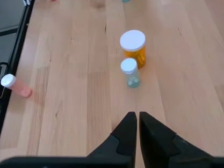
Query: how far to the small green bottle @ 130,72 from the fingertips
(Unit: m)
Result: Roughly 0.182 metres.
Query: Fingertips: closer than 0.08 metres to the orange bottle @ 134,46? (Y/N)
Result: N
